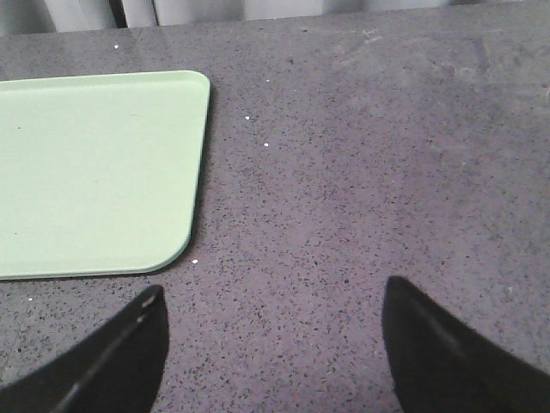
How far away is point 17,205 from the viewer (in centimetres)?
37.8

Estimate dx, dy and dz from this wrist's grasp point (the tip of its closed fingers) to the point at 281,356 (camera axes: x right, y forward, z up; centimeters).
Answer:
(0.3, 16.3, -7.3)

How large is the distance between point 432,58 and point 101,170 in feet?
1.268

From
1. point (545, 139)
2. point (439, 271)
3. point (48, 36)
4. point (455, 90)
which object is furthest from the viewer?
point (48, 36)

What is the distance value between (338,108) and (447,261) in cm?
20.2

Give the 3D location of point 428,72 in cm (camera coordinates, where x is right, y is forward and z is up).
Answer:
(17.6, 48.0, 13.9)

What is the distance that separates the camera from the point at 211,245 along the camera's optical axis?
34.2 centimetres

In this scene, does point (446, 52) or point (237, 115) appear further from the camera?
point (446, 52)

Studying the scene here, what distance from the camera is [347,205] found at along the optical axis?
36.1 centimetres

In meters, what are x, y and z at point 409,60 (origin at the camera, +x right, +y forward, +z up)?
(0.160, 0.498, 0.159)

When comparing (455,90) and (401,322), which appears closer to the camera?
(401,322)

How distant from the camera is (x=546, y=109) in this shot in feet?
1.395

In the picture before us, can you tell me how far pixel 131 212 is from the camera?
1.204 feet

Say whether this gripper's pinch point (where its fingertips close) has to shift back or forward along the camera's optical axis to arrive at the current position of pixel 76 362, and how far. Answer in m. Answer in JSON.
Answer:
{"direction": "back", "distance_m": 0.040}

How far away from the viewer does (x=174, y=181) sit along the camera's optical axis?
387mm

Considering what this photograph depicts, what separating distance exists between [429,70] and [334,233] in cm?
25.5

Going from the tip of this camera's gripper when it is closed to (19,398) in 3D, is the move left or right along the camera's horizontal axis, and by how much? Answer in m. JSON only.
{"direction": "left", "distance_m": 0.042}

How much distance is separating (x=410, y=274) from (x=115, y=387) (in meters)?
0.269

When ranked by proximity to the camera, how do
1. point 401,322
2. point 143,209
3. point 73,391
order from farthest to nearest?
point 143,209 → point 401,322 → point 73,391

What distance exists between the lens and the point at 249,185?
38.3 centimetres

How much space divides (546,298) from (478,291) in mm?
44

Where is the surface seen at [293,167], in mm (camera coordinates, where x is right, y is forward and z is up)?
(20, 394, 27)

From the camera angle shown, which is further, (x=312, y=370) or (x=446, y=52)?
(x=446, y=52)

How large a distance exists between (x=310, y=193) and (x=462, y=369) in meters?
0.302

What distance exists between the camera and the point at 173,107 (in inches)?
18.14

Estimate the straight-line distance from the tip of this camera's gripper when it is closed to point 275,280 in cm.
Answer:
20.3

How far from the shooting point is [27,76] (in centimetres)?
52.4
